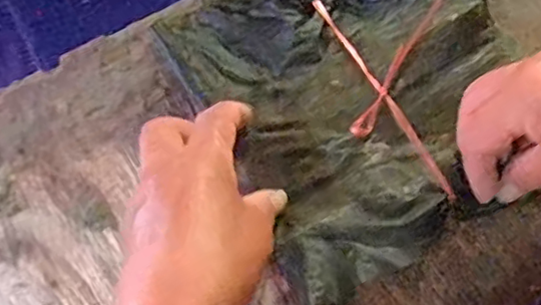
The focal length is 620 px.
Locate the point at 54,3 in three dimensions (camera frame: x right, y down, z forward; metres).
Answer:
(-0.332, -0.233, 1.014)

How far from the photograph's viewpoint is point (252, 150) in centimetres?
37.8

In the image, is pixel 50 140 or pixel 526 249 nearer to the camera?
pixel 526 249

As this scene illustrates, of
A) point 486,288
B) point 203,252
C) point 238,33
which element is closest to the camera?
point 203,252

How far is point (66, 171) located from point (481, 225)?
0.26m

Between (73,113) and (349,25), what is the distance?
0.19 meters

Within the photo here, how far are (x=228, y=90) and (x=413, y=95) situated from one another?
115 mm

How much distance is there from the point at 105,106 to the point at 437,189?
0.23 meters

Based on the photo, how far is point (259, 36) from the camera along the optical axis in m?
0.41

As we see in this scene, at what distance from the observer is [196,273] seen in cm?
27.4

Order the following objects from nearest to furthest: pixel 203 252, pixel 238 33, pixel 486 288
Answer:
pixel 203 252 < pixel 486 288 < pixel 238 33

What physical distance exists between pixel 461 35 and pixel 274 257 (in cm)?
17.4

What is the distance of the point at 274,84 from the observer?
39.4cm

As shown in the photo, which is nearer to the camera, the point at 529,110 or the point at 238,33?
the point at 529,110

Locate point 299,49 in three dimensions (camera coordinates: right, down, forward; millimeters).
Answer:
(19, -67, 400)

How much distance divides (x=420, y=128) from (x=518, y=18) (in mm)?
117

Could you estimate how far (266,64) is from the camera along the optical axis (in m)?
0.40

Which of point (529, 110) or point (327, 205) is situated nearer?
point (529, 110)

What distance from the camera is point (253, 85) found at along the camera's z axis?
39.4 cm

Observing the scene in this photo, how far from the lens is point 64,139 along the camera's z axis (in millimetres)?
428

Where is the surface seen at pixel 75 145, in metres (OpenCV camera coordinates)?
(-0.125, -0.005, 0.425)

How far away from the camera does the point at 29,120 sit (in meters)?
0.44

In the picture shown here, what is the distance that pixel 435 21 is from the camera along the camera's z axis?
367 mm
